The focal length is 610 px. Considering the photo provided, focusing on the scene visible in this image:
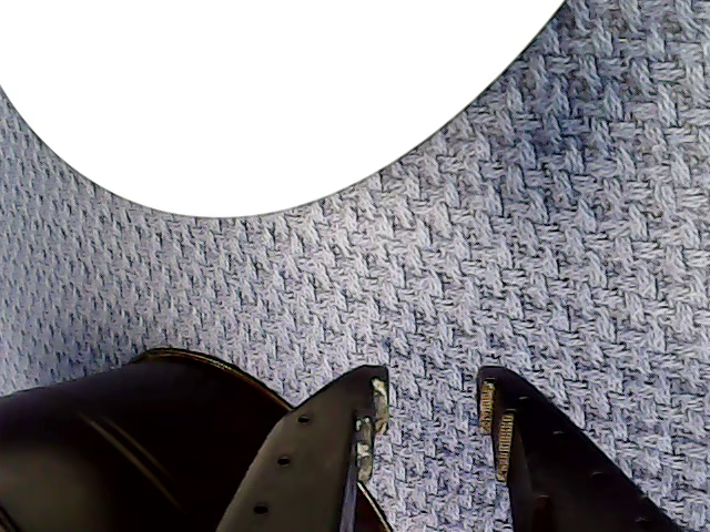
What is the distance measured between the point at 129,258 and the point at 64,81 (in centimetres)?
6.9

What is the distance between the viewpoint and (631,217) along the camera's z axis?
11.7 centimetres

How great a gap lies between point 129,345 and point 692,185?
0.631ft

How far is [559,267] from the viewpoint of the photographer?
0.130 m

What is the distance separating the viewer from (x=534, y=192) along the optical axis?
12.9 cm

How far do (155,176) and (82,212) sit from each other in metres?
0.077

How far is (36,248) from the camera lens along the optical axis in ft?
0.722

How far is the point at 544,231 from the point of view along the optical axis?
0.426 feet

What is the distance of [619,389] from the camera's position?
130 mm

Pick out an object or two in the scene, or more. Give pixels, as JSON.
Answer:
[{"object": "plate", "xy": [277, 100]}]

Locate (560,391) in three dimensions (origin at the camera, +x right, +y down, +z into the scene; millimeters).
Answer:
(38, 31, 138)

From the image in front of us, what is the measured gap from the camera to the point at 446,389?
156 mm

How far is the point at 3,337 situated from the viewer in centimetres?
24.7

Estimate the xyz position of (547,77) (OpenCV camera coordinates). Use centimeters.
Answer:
(3.1, -3.9, 11.9)

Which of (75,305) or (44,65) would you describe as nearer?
(44,65)

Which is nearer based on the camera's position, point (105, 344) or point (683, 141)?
point (683, 141)

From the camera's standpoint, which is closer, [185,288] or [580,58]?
[580,58]

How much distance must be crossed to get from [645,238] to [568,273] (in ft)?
0.065
